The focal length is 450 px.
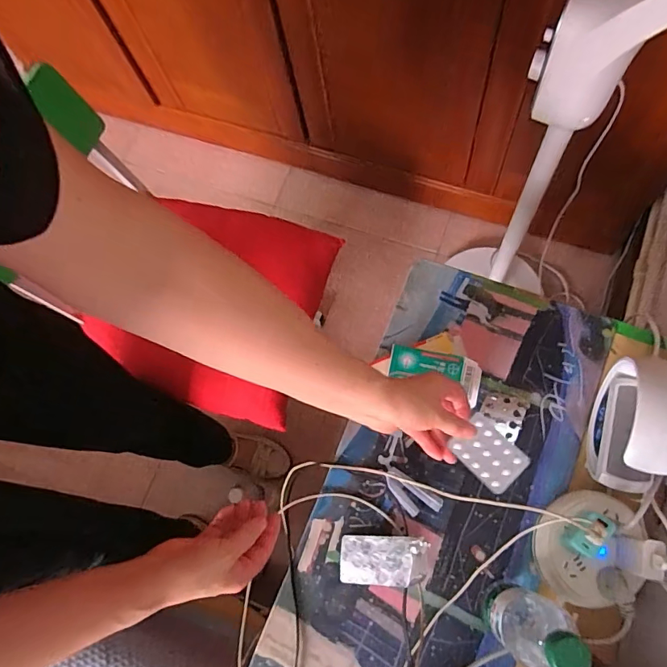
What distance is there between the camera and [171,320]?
0.355 m

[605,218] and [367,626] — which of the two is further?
[605,218]

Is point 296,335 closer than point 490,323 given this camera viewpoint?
Yes

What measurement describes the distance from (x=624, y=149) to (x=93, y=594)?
1353mm

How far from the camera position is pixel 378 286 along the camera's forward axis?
1445mm

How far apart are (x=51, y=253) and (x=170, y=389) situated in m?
0.593

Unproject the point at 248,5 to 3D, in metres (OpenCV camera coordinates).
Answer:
(-0.165, -0.678, 1.117)

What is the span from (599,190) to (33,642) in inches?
55.54

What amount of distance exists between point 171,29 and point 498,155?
818mm

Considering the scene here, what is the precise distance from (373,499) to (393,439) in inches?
3.24

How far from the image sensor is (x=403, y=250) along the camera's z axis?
141.5 cm

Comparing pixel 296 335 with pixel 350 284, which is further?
pixel 350 284

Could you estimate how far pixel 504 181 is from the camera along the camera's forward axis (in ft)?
3.924

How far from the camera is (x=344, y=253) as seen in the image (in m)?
1.481

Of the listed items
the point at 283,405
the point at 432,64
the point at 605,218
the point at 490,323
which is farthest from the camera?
the point at 605,218

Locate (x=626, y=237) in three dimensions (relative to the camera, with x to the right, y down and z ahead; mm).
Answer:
(811, -258, 1204)

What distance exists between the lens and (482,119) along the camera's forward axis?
111.2cm

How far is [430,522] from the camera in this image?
53.6cm

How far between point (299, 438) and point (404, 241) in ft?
2.216

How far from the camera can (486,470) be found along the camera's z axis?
479 mm

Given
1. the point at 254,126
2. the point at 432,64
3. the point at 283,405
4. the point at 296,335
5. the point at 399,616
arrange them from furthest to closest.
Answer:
the point at 254,126
the point at 432,64
the point at 283,405
the point at 399,616
the point at 296,335

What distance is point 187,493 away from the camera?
4.133 feet

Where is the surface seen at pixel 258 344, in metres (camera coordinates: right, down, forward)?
(-0.057, 0.013, 0.376)
